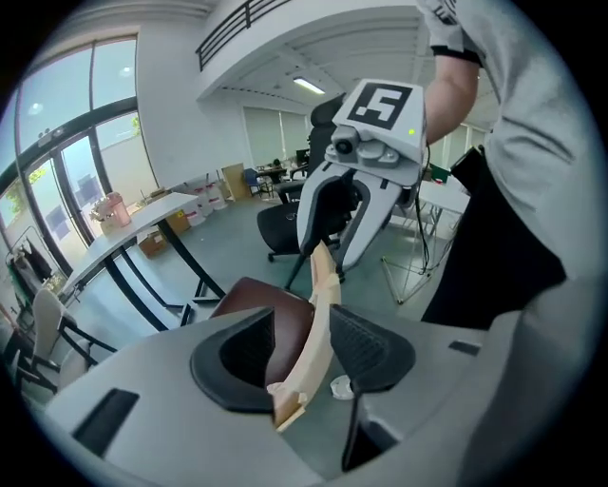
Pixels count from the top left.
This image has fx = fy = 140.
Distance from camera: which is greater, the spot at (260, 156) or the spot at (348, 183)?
the spot at (260, 156)
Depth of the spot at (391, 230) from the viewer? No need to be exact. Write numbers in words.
one hundred forty-nine centimetres
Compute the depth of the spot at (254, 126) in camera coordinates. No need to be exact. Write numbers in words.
three hundred forty-nine centimetres
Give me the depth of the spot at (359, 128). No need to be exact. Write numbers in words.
eleven centimetres
